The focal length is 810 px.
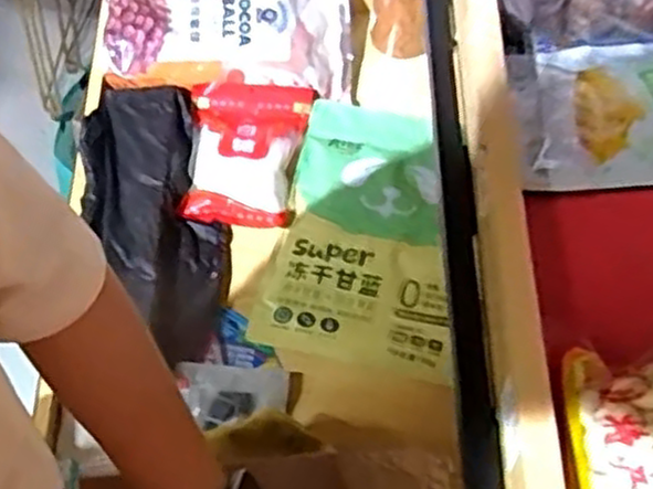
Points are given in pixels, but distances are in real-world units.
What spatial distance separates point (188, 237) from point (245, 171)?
0.343 feet

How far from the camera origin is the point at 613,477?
1.249ft

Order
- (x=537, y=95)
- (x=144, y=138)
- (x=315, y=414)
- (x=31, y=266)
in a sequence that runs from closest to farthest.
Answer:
(x=31, y=266) < (x=537, y=95) < (x=315, y=414) < (x=144, y=138)

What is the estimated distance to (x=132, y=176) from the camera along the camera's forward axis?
922mm

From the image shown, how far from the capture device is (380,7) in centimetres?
107.9

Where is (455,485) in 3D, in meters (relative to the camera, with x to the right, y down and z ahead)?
(0.085, 0.165, 0.570)

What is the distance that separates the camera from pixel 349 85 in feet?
3.481

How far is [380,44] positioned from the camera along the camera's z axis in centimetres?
111.1

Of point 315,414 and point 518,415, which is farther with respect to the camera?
point 315,414

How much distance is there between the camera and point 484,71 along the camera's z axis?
20.66 inches

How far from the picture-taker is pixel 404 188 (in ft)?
3.232

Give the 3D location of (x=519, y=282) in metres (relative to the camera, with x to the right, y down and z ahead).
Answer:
(0.095, 0.021, 0.451)

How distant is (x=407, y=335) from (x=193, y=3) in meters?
0.487

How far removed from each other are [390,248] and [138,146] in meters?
0.312

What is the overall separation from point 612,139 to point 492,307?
0.131 meters

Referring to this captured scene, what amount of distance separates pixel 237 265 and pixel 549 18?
47.0cm

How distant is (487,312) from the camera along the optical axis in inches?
18.06

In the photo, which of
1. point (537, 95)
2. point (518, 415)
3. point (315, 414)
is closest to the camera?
point (518, 415)

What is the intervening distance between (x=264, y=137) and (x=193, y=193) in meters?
0.123

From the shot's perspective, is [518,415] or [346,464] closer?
[518,415]

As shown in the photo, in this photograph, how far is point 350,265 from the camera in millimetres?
923

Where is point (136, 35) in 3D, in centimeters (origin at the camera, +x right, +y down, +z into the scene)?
(-23.8, -25.8, 100.5)
